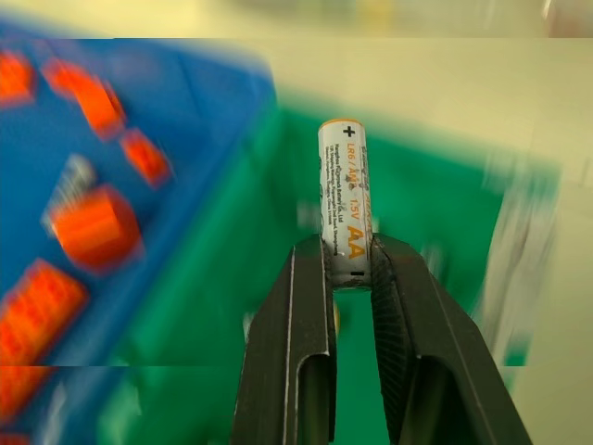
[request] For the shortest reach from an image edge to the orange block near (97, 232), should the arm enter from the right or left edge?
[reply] Left.
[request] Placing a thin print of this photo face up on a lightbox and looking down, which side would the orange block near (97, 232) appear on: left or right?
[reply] Left.
